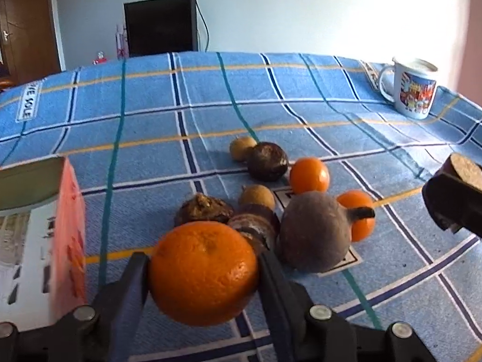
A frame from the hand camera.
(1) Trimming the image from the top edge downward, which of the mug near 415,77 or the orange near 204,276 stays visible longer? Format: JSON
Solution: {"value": "the orange"}
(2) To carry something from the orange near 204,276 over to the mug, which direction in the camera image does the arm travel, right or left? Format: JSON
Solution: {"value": "right"}
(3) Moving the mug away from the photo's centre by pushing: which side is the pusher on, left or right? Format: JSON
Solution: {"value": "left"}
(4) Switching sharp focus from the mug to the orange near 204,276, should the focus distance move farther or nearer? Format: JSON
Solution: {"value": "nearer"}
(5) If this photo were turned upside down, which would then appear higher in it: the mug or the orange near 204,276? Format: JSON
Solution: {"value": "the orange"}
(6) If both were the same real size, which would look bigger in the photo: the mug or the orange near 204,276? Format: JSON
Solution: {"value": "the orange"}
